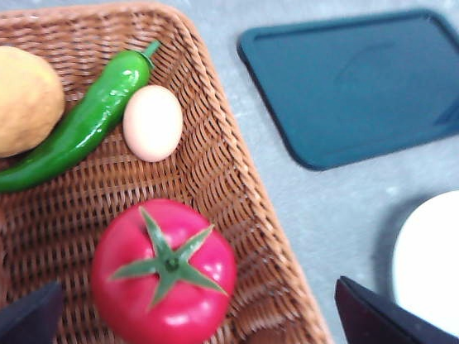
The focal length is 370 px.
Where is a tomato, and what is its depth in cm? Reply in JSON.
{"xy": [162, 289], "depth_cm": 18.5}
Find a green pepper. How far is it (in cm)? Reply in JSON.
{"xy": [98, 113], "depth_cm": 27.7}
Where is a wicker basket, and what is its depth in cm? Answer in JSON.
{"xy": [0, 246], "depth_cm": 24.4}
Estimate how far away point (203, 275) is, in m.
0.190
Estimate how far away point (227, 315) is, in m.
0.255
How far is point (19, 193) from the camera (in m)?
0.268
